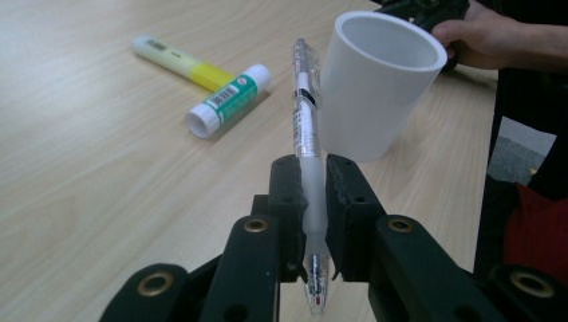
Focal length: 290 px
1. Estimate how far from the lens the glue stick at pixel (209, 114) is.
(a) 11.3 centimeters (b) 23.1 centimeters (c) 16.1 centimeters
b
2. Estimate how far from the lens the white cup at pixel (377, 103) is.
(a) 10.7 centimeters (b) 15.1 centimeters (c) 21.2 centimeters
c
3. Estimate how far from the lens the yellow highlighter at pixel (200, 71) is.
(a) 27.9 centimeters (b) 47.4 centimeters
a
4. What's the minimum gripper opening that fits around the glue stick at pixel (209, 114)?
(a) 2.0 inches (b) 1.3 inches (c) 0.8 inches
c
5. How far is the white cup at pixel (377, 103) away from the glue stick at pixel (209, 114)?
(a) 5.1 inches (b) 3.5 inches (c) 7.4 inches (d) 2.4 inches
a
